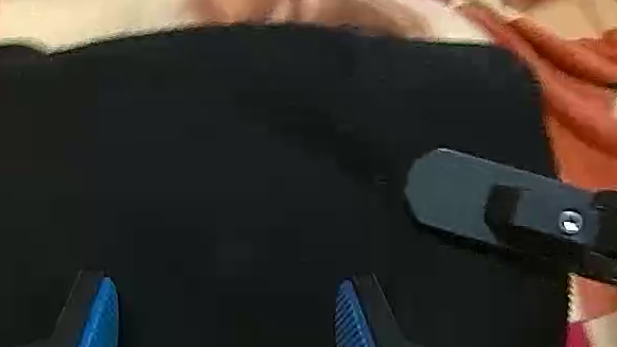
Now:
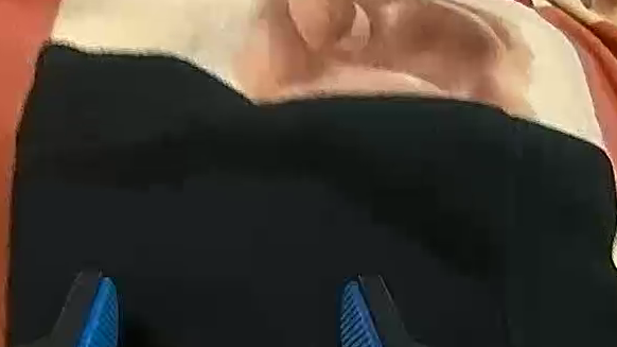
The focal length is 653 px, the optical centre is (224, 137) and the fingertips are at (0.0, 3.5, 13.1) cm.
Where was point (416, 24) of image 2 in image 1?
[335, 16]
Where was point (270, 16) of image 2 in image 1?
[196, 5]
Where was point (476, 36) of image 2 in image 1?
[392, 29]
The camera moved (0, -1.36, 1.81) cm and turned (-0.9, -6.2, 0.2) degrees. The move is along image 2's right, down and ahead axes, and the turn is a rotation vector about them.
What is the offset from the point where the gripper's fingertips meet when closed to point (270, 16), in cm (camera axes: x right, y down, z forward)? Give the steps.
In image 1: (196, 5)
Lens distortion: small
With the camera's turn undone = (196, 5) rotated by (0.9, 6.2, -0.2) degrees = (266, -6)
Shift in y = -6 - 16 = -22 px
Pixels from centre = -6 - 137 = -143 px
Depth = (focal length · move down - pixels from centre · move ahead) / shift = (653 · (-1.36) - (-143) · 1.81) / (-22) = (-888.08 - (-258.83)) / (-22) = -629.25 / (-22) = 28.6 cm
Right of the camera = (x - centre x) · depth / focal length = (270 - 224) · 28.6 / 653 = 2.0 cm
Down from the camera = (y - centre y) · depth / focal length = (16 - 137) · 28.6 / 653 = -5.3 cm
Offset = (right, down, depth) - fingertips = (2.0, -5.3, 28.6) - (0.0, 3.5, 13.1) = (2.0, -8.8, 15.5) cm
If I closed now, would that point be between the fingertips? no
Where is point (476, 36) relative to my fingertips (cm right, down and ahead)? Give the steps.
In image 1: (392, 29)
Lens distortion: too large to triangulate
Depth by eye ≈ 32.9 cm
Right of the camera ≈ 13.5 cm
Down from the camera ≈ -5.4 cm
Offset = (right, down, depth) - fingertips = (13.5, -5.4, 32.9) - (0.0, 3.5, 13.1) = (13.5, -8.9, 19.8) cm
If I closed now, would that point be between the fingertips? no
